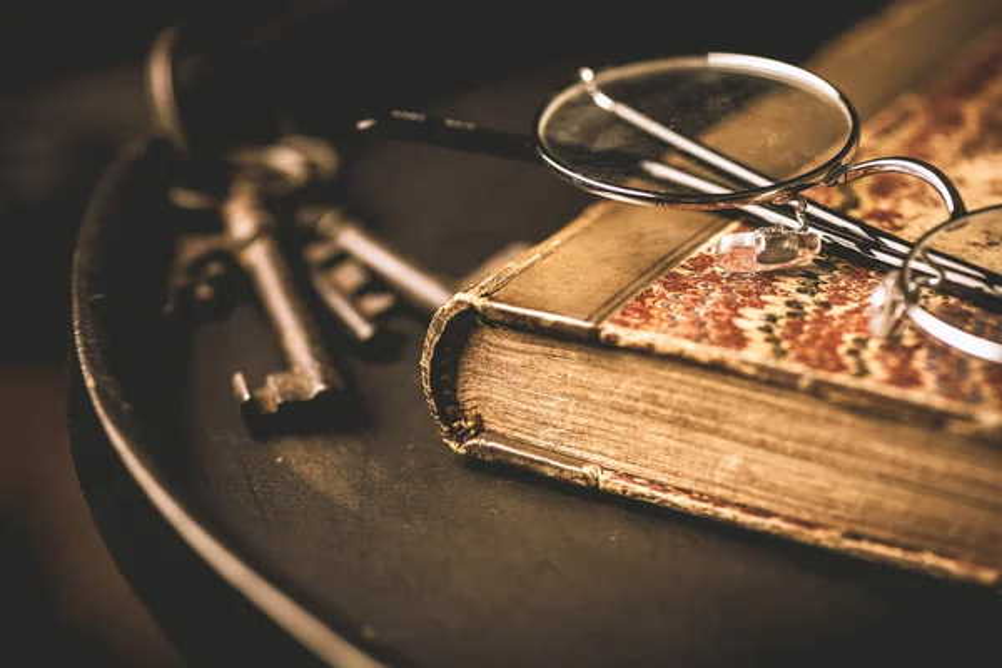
<question>Check the length of the round lens at column 697, row 131. Tell me briefly.</question>
<answer>4.7 centimeters, roughly.</answer>
<question>Planning a pinch grasp on the eyeglass nose bridge: how wide is it? Tell me briefly.</question>
<answer>About 1.6 centimeters.</answer>
<question>Distance of the eyeglass temple arm at column 817, row 216 from the lens? Tell me briefly.</question>
<answer>17.8 centimeters, roughly.</answer>
<question>What's the range from the camera to the eyeglass nose bridge? Tell me briefly.</question>
<answer>It's about 17.2 centimeters away.</answer>
